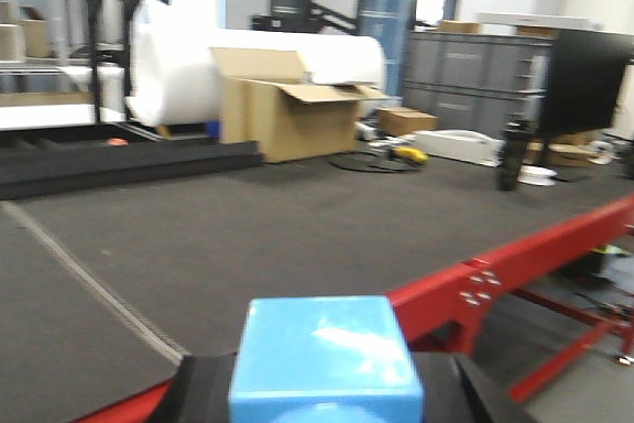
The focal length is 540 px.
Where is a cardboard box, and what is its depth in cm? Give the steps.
Pixel: (297, 120)
Opposite edges: (296, 157), (299, 56)
Apparent size = sqrt((299 - 296)^2 + (157 - 56)^2) = 101 px
Real size: about 37.2 cm
Distance from the camera = focal length * real size / apparent size = 540 * 37.2 / 101 = 198.9 cm
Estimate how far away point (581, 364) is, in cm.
241.1
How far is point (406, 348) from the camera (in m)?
0.102
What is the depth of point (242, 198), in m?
1.402
